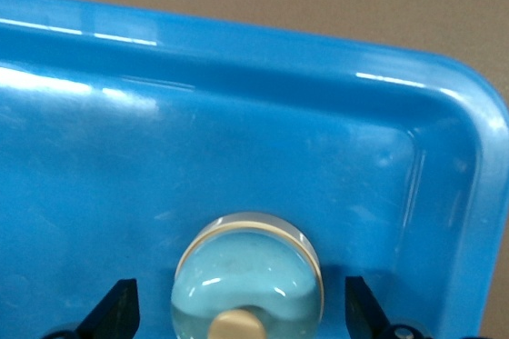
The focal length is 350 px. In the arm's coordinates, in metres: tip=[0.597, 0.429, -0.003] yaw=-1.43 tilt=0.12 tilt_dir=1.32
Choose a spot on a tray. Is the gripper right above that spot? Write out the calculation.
Tray: pixel (130, 126)
Going straight down, the gripper lands at: (241, 283)
Gap right in the picture: about -0.047 m
Gap up in the picture: about 0.074 m
Picture right, in the arm's axes = (cos(yaw), sin(yaw)) = (cos(-1.43), sin(-1.43)) = (0.140, -0.990)
Picture up, in the arm's axes = (-sin(yaw), cos(yaw)) = (0.990, 0.140)
Move = gap right * picture right + gap up * picture up = -0.047 * (0.140, -0.990) + 0.074 * (0.990, 0.140) = (0.067, 0.057) m
Goal = tip + move = (0.597, 0.429) + (0.067, 0.057) = (0.664, 0.486) m
Distance to move = sqrt(0.067^2 + 0.057^2) = 0.088 m
Lined up (within 0.02 m)? 0.088 >= 0.02, so no
